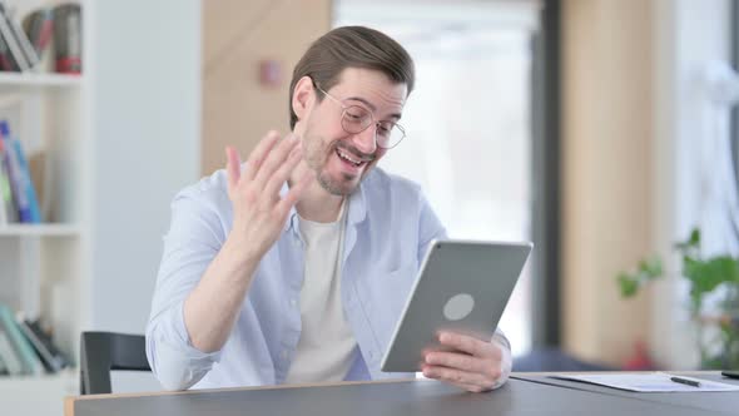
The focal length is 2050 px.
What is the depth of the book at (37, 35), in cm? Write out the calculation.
Edges: (39, 9), (39, 57)
Real size ~ 12.8 cm
Size in pixels = 57 - 9 = 48 px
Distance from the camera = focal length * real size / size in pixels = 2050 * 12.8 / 48 = 546.7 cm
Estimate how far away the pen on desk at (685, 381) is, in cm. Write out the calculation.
Edges: (670, 377), (700, 385)
Real size ~ 5.2 cm
Size in pixels = sqrt((700 - 670)**2 + (385 - 377)**2) = 31 px
Distance from the camera = focal length * real size / size in pixels = 2050 * 5.2 / 31 = 343.9 cm
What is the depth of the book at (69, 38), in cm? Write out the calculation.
Edges: (67, 3), (68, 73)
Real size ~ 18.5 cm
Size in pixels = sqrt((68 - 67)**2 + (73 - 3)**2) = 70 px
Distance from the camera = focal length * real size / size in pixels = 2050 * 18.5 / 70 = 541.8 cm
